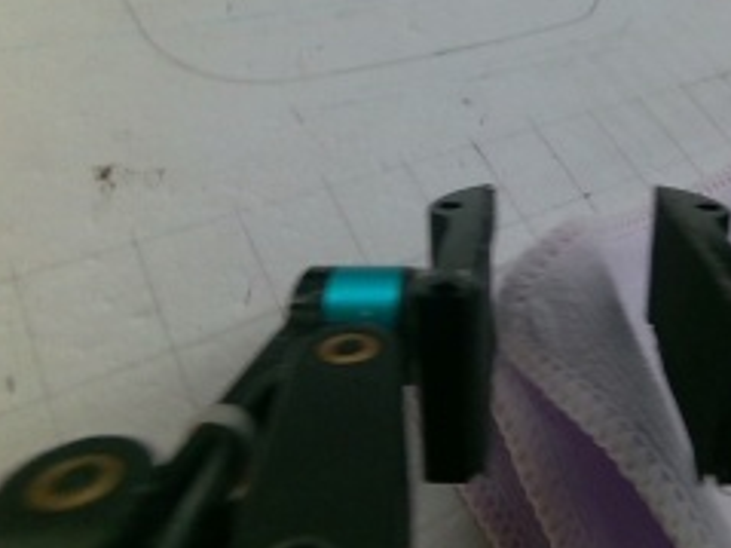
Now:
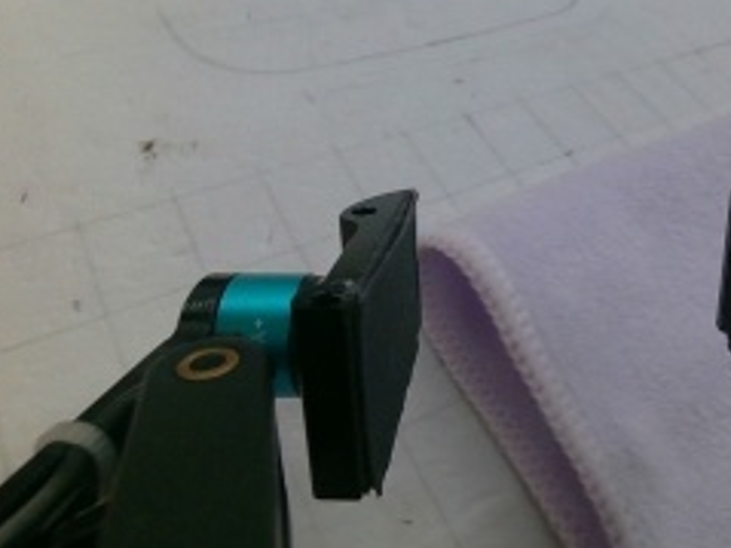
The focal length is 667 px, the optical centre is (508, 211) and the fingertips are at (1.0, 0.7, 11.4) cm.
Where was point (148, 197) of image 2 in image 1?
[103, 240]
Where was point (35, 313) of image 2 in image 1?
out of view
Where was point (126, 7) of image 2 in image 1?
out of view
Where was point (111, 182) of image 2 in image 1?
[58, 219]
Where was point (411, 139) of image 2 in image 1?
[413, 172]
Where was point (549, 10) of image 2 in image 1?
[566, 18]
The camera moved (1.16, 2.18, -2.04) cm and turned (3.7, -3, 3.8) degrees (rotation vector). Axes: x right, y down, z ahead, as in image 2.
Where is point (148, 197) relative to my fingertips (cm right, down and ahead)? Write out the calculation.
Match in image 1: (103, 240)
Lens distortion: small
With the camera's turn undone = (103, 240) rotated by (-3.7, 3, -3.8) degrees = (151, 307)
Shift in y = 307 - 197 = 110 px
Pixels from centre = 307 - 211 = 96 px
Depth = (focal length × move down - pixels from centre × move ahead) / shift = (667 × 2.18 - 96 × (-2.04)) / 110 = (1454.06 - (-195.84)) / 110 = 1649.9 / 110 = 15.0 cm
Right of the camera = (x - centre x) × depth / focal length = (148 - 508) × 15.0 / 667 = -8.1 cm
Down from the camera = (y - centre y) × depth / focal length = (197 - 211) × 15.0 / 667 = -0.3 cm
Offset = (right, down, depth) - fingertips = (-8.1, -0.3, 15.0) - (1.0, 0.7, 11.4) = (-9.1, -1.0, 3.6) cm
If I closed now, would that point be between the fingertips? no
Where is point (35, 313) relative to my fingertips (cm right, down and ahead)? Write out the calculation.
Match in image 1: out of view, so can't triangulate
Depth by eye ≈ 12.6 cm
Right of the camera ≈ -9.1 cm
Down from the camera ≈ 2.0 cm
Offset = (right, down, depth) - fingertips = (-9.1, 2.0, 12.6) - (1.0, 0.7, 11.4) = (-10.1, 1.3, 1.2) cm
If I closed now, would that point be between the fingertips? no
